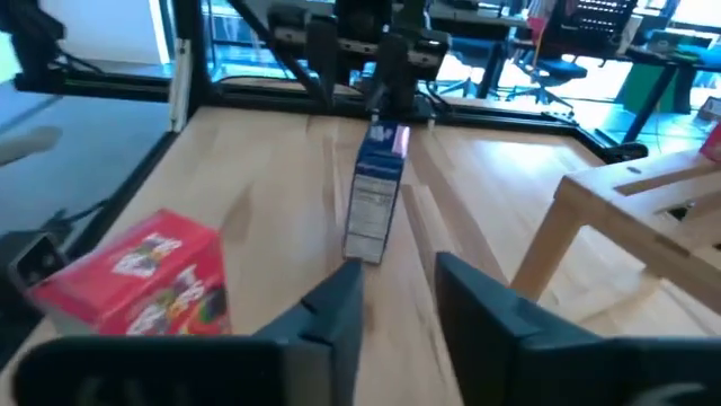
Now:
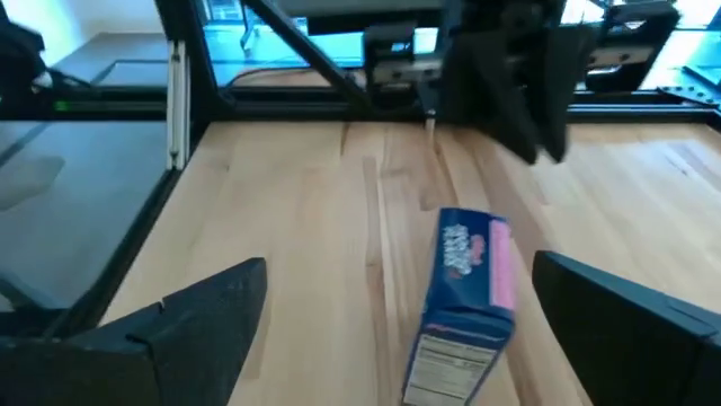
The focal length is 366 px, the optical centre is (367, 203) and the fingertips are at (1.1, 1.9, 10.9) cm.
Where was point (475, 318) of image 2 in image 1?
[384, 158]
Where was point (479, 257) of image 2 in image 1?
[389, 137]
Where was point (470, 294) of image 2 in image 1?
[382, 149]
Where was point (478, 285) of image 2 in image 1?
[386, 145]
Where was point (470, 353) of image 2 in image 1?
[382, 187]
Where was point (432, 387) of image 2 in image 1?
[363, 231]
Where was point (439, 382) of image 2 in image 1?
[367, 224]
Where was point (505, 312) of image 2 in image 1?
[400, 156]
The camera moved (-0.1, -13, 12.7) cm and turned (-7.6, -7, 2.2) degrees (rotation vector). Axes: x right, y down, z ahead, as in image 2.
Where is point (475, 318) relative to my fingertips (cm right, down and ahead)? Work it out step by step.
Match in image 1: (384, 158)
Lens distortion: small
Without the rotation = (384, 158) rotated by (7.6, 7, -2.2) degrees = (428, 105)
Parallax in y = 105 − 318 = -213 px
Pixels from centre = 105 − 203 = -98 px
Depth = (focal length × move down − pixels from centre × move ahead) ÷ parallax = (366 × (-13) − (-98) × 12.7) ÷ (-213) = (-4758 − (-1244.6)) ÷ (-213) = -3513.4 ÷ (-213) = 16.5 cm
Right of the camera = (x − centre x) × depth ÷ focal length = (475 − 367) × 16.5 ÷ 366 = 4.9 cm
Down from the camera = (y − centre y) × depth ÷ focal length = (318 − 203) × 16.5 ÷ 366 = 5.2 cm
From the fingertips = (right, down, depth) − fingertips = (4.9, 5.2, 16.5) − (1.1, 1.9, 10.9) = (3.8, 3.3, 5.6) cm
Would closing now pinch that exact spot? no
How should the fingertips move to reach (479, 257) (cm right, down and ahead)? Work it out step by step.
Match in image 1: (389, 137)
Lens distortion: small
Without the rotation = (389, 137) rotated by (7.6, 7, -2.2) degrees = (432, 82)
Parallax in y = 82 − 257 = -175 px
Pixels from centre = 82 − 203 = -121 px
Depth = (focal length × move down − pixels from centre × move ahead) ÷ parallax = (366 × (-13) − (-121) × 12.7) ÷ (-175) = (-4758 − (-1536.7)) ÷ (-175) = -3221.3 ÷ (-175) = 18.4 cm
Right of the camera = (x − centre x) × depth ÷ focal length = (479 − 367) × 18.4 ÷ 366 = 5.6 cm
Down from the camera = (y − centre y) × depth ÷ focal length = (257 − 203) × 18.4 ÷ 366 = 2.7 cm
From the fingertips = (right, down, depth) − fingertips = (5.6, 2.7, 18.4) − (1.1, 1.9, 10.9) = (4.5, 0.8, 7.5) cm
Would closing now pinch that exact spot? no
